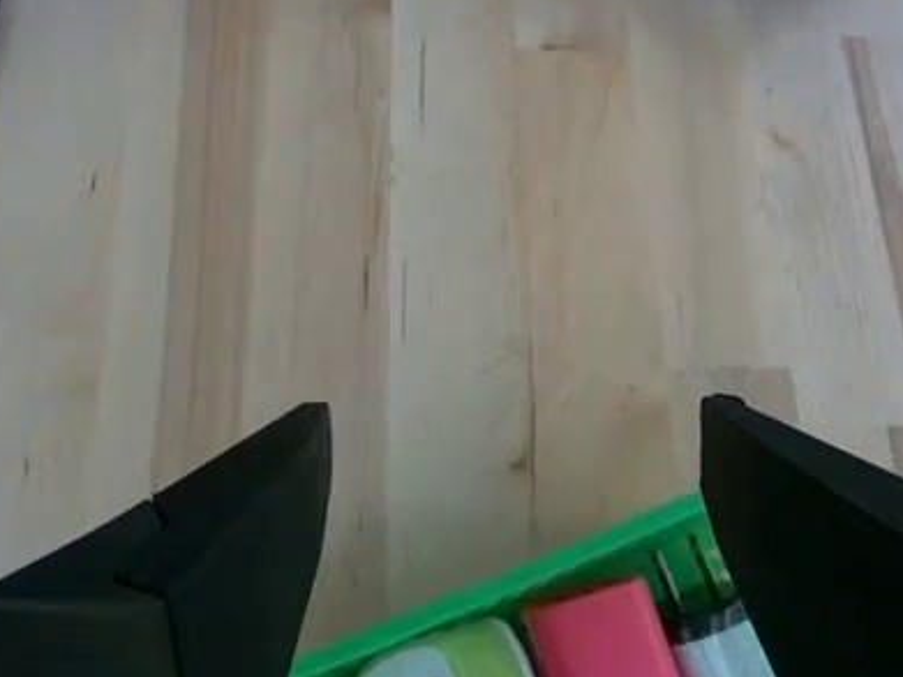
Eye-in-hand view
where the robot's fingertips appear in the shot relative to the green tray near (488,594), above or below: above
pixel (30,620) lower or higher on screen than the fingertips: lower
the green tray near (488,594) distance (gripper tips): 3 inches
